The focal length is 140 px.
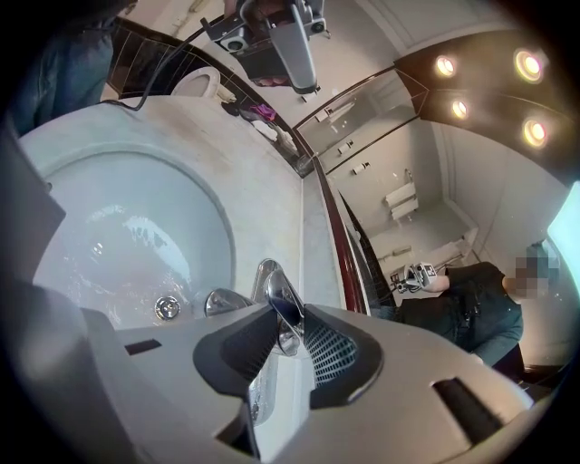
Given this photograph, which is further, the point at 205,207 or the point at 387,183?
the point at 387,183

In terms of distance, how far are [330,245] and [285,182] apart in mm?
352

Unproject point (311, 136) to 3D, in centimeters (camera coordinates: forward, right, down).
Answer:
(106.4, 17.4, -87.6)

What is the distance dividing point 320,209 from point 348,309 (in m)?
0.32

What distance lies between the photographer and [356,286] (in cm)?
22.0

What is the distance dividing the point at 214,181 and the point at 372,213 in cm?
165.4

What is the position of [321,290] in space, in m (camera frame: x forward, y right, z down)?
(0.262, 0.059, 0.113)

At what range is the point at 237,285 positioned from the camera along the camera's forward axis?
19.3 centimetres

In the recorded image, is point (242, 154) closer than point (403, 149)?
Yes

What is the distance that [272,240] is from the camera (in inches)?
12.13

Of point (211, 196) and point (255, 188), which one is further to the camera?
point (255, 188)

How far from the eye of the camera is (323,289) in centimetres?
25.9

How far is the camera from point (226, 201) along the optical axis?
25.0cm

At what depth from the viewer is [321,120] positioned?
0.96 metres

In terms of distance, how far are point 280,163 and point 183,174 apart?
503mm

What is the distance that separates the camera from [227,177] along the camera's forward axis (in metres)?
0.28

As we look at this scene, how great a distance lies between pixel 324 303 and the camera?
0.781 ft

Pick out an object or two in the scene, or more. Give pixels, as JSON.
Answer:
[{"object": "lever", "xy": [282, 306]}]
